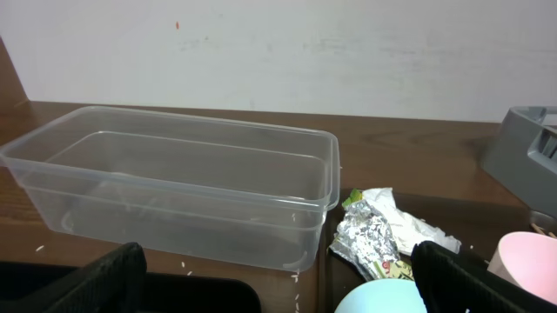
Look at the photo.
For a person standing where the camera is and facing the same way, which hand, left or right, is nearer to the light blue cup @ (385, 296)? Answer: right
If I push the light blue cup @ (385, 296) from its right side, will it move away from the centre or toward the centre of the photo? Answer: toward the centre
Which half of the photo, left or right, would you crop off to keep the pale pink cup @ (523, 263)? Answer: left
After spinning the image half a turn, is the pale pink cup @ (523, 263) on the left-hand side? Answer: yes
